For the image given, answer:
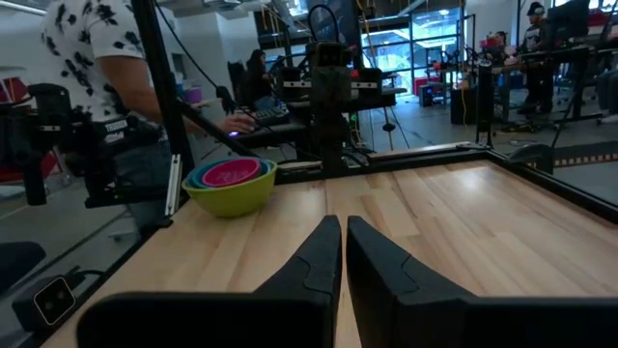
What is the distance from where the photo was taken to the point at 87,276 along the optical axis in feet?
1.747

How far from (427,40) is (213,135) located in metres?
5.294

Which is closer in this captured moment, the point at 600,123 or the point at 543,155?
the point at 543,155

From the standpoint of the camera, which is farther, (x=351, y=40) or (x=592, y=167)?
(x=592, y=167)

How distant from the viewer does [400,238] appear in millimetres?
465

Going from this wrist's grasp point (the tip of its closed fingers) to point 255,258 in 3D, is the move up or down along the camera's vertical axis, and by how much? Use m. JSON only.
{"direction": "down", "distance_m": 0.104}

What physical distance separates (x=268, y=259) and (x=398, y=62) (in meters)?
5.374

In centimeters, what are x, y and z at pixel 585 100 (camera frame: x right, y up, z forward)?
(360.3, 99.7, 408.0)

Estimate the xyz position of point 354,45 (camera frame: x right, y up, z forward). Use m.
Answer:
(0.180, 0.534, 1.286)

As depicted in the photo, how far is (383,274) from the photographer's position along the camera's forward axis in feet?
0.224

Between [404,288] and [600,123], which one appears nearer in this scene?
[404,288]

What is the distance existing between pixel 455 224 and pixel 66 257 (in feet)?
9.492

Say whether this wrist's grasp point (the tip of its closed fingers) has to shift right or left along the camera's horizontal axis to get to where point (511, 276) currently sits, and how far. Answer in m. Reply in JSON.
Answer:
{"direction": "right", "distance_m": 0.217}

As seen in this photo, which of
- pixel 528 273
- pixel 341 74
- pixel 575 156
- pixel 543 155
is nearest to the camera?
pixel 528 273

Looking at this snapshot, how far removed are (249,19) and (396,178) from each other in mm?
5222

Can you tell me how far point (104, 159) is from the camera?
0.775 meters

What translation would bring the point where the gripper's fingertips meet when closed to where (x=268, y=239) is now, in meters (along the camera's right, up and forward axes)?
(-0.080, -0.086, 0.409)

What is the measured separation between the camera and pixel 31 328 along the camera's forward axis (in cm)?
36.4

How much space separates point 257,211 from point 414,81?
5.316 meters

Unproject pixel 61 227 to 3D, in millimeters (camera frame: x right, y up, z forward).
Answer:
(-2382, -491, 2965)

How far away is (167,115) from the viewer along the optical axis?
71.4 cm

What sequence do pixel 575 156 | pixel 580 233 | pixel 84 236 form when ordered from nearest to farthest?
1. pixel 580 233
2. pixel 84 236
3. pixel 575 156

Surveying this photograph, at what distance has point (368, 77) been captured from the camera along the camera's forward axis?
0.587 metres

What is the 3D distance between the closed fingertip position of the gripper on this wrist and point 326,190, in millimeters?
589

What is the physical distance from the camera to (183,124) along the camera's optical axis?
73.6 centimetres

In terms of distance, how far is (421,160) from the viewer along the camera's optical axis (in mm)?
770

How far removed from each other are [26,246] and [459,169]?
67.52 inches
